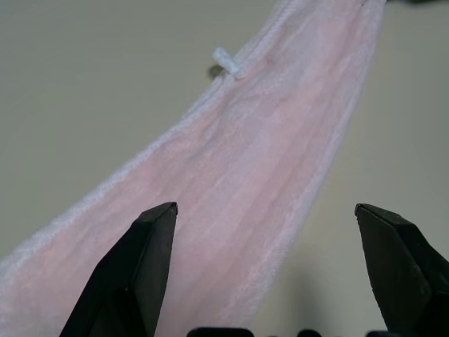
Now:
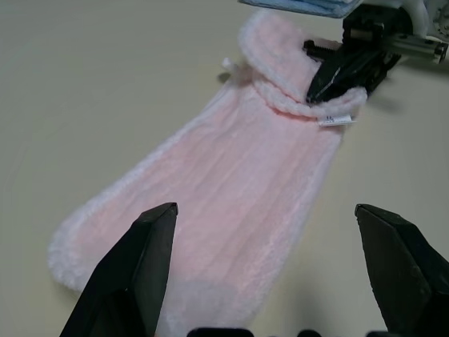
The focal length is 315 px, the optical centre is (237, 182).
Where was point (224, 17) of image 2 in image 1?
out of view
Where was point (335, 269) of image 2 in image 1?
hidden
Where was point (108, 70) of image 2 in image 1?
[122, 31]
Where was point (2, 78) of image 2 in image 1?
[16, 41]
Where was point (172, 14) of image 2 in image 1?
out of view
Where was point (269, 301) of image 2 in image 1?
[304, 244]
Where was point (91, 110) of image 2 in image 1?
[112, 71]
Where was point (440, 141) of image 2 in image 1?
out of view
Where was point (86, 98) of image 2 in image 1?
[104, 60]
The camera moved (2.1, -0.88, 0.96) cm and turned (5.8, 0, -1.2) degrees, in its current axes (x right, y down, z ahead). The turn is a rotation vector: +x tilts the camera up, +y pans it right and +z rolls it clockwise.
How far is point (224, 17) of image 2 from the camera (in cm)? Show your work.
In image 1: out of view, so can't triangulate
Estimated depth ≈ 46.1 cm
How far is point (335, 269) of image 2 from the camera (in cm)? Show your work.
In image 1: hidden, so can't triangulate
Estimated depth ≈ 18.4 cm
